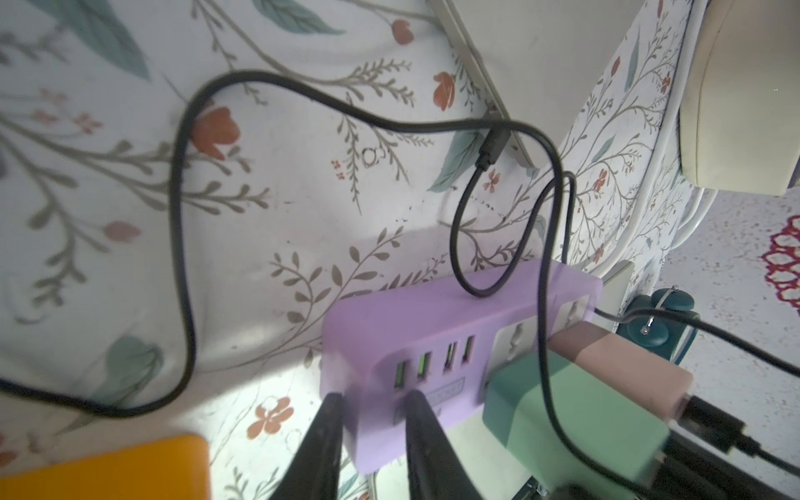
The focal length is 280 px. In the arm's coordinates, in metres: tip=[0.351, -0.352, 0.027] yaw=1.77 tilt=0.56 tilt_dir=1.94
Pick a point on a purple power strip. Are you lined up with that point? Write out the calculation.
Purple power strip: at (387, 328)
Spot straight below the gripper: (381, 406)
Gap right in the image ~ 0.007 m
Gap up in the image ~ 0.023 m
Image right, in the arm's axes = (cos(yaw), sin(yaw)) = (cos(1.77), sin(1.77)) = (-0.198, 0.980)
Image up, in the arm's axes = (-sin(yaw), cos(yaw)) = (-0.980, -0.198)
Move = gap right * image right + gap up * image up = 0.007 * (-0.198, 0.980) + 0.023 * (-0.980, -0.198) = (-0.024, 0.002) m
Goal = tip + move = (0.351, -0.352) + (-0.024, 0.002) = (0.327, -0.350) m
Distance to move = sqrt((-0.024)**2 + 0.002**2) = 0.024 m
Lined up (within 0.02 m)? 0.024 >= 0.02, so no
